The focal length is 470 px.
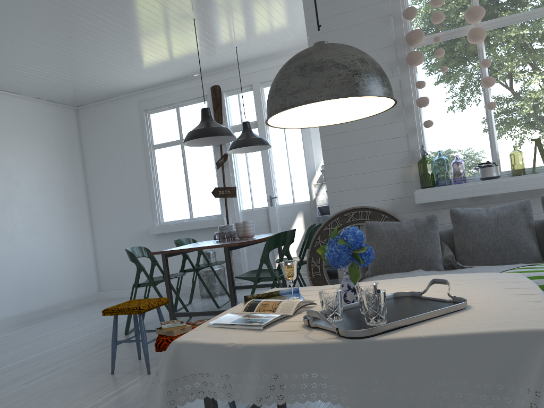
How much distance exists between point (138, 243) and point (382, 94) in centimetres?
731

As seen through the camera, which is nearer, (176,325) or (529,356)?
(529,356)

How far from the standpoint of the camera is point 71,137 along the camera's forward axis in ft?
28.8

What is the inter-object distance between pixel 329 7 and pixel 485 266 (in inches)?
116

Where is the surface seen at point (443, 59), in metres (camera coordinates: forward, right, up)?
(4.48, 1.63, 1.46)

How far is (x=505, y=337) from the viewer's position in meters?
1.46

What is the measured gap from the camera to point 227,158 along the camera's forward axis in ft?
24.9

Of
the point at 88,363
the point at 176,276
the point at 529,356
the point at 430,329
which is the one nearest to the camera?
the point at 529,356

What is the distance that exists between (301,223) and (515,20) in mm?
4153

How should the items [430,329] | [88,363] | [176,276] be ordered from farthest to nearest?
[176,276], [88,363], [430,329]

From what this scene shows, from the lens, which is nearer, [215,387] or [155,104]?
[215,387]

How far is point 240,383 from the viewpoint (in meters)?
1.73

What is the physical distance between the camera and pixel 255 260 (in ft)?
25.6

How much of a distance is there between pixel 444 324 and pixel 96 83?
7443 mm

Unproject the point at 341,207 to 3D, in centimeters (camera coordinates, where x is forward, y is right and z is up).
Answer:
(483, 71, 5)

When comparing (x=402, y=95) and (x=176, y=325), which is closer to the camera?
(x=176, y=325)

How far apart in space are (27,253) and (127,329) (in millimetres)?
3204

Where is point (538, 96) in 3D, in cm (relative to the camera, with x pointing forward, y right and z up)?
(421, 239, 103)

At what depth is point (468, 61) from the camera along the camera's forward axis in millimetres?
4406

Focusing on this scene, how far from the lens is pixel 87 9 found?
17.1 feet

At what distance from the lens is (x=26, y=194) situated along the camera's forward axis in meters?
7.68

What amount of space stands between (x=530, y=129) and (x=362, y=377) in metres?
3.60

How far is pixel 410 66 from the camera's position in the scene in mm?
4548
